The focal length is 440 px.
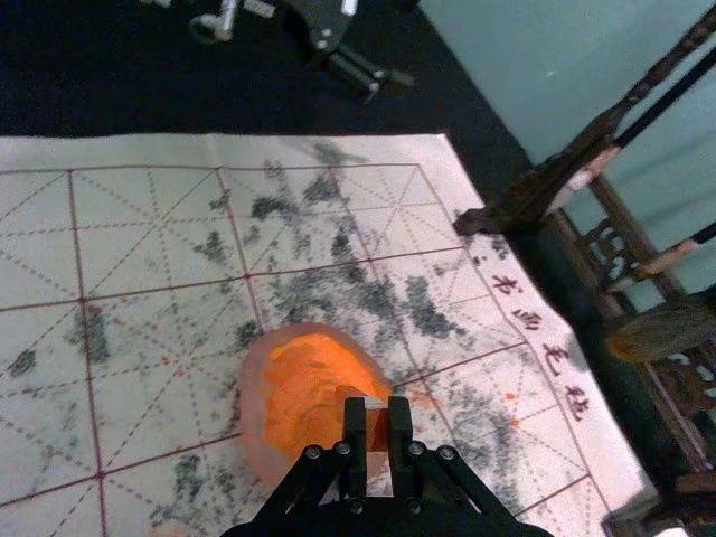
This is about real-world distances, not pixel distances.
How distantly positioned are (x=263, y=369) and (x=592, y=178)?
10.62 inches

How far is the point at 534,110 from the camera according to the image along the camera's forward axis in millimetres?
502

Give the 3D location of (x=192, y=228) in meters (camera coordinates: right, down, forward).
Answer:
(-0.113, -0.028, 0.307)

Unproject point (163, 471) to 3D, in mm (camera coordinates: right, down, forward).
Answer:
(-99, 105, 225)

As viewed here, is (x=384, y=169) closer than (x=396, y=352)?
No

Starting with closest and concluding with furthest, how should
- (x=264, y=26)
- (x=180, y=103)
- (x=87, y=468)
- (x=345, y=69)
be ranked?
(x=87, y=468), (x=345, y=69), (x=180, y=103), (x=264, y=26)

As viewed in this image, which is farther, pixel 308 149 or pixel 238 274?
pixel 308 149

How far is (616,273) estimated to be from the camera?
32.8 cm

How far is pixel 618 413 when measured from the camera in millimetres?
346

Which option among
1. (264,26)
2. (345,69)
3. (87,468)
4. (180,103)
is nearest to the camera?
(87,468)

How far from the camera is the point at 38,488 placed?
8.09 inches

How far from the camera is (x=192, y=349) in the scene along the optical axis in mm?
263

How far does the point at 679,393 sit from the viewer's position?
0.29 m

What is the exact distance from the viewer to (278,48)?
1.501ft

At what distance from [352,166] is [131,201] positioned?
18.8 cm

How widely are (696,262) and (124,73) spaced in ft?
1.70

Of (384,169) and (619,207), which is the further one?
(384,169)

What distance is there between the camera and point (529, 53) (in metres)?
0.50

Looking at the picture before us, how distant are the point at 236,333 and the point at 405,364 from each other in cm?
11.7

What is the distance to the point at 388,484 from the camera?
0.707 ft

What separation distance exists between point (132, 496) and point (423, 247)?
266 millimetres

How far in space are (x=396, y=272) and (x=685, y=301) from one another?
0.617 feet

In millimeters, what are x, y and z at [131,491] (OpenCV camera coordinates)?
(-111, 111, 216)
